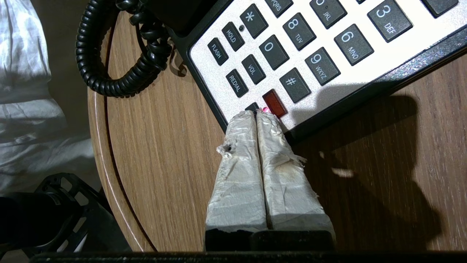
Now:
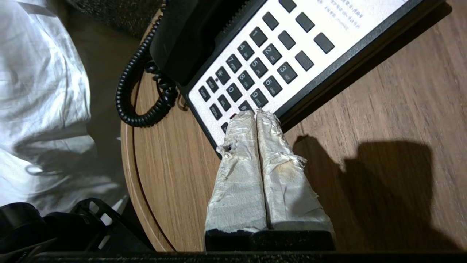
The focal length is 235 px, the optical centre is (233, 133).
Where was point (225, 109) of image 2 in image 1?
[255, 81]
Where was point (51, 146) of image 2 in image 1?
[1, 112]
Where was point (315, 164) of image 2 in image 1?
[388, 173]
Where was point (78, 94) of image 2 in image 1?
[29, 43]
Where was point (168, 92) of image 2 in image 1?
[156, 46]
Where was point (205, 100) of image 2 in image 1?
[220, 62]
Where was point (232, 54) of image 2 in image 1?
out of view
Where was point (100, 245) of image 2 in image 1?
[75, 228]
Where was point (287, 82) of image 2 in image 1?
[390, 39]
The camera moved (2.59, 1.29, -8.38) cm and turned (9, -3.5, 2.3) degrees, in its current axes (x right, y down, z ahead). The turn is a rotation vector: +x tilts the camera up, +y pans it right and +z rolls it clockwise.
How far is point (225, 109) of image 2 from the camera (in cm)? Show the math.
Same point in image 1: (255, 81)
Lens distortion: small
Without the rotation = (255, 81) rotated by (-9, 3.5, -2.3) degrees = (268, 117)
Shift in x = 268 - 225 = 43 px
Pixels from centre = 268 - 233 = 35 px
Depth = (focal length × move right - pixels from centre × move ahead) / shift = (235 × 2.59 - 35 × (-8.38)) / 43 = (608.65 - (-293.3)) / 43 = 901.95 / 43 = 21.0 cm
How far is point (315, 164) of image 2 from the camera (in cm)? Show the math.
Same point in image 1: (388, 173)
Lens distortion: small
Without the rotation = (388, 173) rotated by (-9, 3.5, -2.3) degrees = (419, 208)
Shift in x = 419 - 315 = 104 px
Pixels from centre = 419 - 233 = 186 px
Depth = (focal length × move right - pixels from centre × move ahead) / shift = (235 × 2.59 - 186 × (-8.38)) / 104 = (608.65 - (-1558.68)) / 104 = 2167.33 / 104 = 20.8 cm
